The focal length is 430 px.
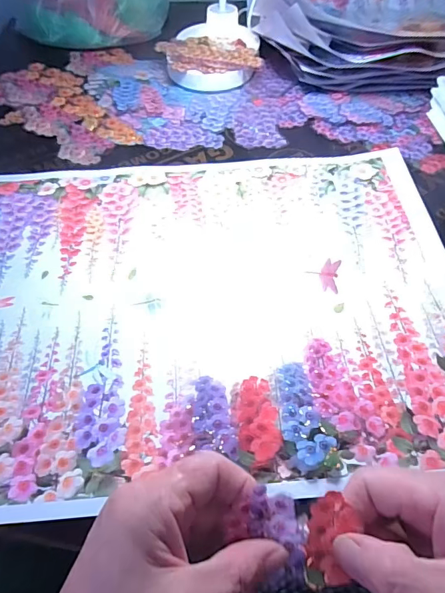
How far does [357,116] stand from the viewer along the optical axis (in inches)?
19.88

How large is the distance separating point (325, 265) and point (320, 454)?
17.2 centimetres

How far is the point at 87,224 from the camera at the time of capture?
41.8 cm

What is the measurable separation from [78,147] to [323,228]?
0.296 meters

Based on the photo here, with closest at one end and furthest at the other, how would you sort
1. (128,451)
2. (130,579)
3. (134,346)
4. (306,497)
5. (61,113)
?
(130,579) → (306,497) → (128,451) → (134,346) → (61,113)

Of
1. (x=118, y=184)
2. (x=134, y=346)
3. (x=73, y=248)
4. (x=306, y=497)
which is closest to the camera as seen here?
(x=306, y=497)

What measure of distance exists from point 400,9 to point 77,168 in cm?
52.8

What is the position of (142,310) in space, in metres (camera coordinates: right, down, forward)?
(-0.068, 0.012, 0.358)

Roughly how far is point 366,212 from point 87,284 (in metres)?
0.277

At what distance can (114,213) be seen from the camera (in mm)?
428

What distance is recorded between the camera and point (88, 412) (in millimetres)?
305

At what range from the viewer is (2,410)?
0.307 meters

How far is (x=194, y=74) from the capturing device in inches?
21.22

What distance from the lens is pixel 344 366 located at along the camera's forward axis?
325mm

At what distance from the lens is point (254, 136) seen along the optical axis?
50.0cm

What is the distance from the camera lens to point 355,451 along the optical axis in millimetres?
288

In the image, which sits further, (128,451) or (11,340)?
(11,340)

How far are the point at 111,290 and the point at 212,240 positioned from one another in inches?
4.14

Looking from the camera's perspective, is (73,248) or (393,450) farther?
(73,248)

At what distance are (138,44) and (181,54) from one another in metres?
0.129

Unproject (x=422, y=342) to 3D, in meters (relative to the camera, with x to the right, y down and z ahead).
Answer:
(0.158, 0.037, 0.336)

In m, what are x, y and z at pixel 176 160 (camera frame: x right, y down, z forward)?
(-0.052, -0.152, 0.475)

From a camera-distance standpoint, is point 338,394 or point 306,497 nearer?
point 306,497
